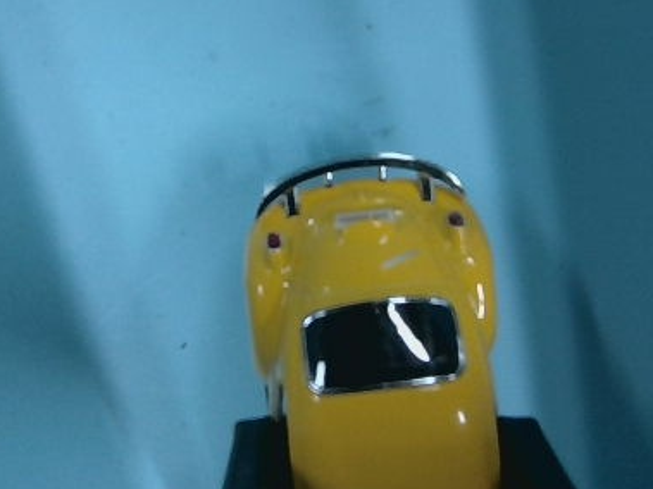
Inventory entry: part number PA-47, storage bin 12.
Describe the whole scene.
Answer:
A glossy yellow toy car with rounded fenders, a silver-rimmed dark window and a curved metallic bumper extends up from the bottom edge of the photo. Dark gripper fingers are visible on either side of it. Behind it is a light blue surface with soft shadows and a few small dark specks.
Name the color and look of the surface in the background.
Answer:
A plain light blue surface
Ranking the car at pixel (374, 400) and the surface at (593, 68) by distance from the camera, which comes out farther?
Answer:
The surface at (593, 68).
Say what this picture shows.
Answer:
A yellow toy car with a dark rear window and a shiny bumper is seen from above, between two dark gripper fingers.
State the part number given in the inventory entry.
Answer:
The part number is PA-47.
